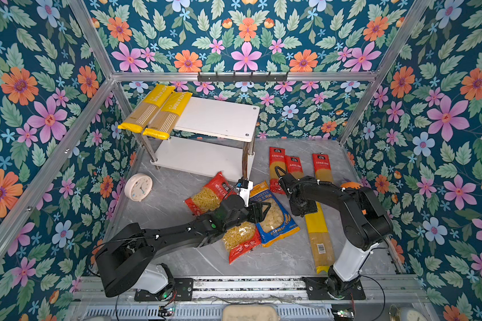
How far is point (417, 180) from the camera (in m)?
0.784
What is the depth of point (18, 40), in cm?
56.4
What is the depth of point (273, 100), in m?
1.072
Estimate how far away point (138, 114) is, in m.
0.804
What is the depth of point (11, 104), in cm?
54.3
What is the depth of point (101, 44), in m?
0.852
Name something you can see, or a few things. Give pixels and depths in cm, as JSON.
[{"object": "beige box at bottom", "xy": [230, 312], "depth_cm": 67.4}, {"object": "black hook rail", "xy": [216, 78], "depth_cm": 94.2}, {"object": "round cream alarm clock", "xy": [138, 187], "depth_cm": 93.7}]
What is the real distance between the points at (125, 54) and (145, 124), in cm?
34.7
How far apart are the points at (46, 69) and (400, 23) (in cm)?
124.0
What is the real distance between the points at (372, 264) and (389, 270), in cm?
5.7
